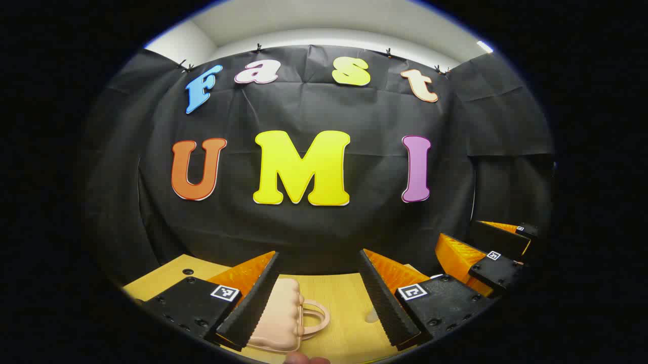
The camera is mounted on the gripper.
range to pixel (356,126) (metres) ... 0.563
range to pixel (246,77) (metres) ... 0.545
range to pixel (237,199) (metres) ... 0.519
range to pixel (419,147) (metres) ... 0.563
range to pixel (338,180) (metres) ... 0.540
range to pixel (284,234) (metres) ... 0.523
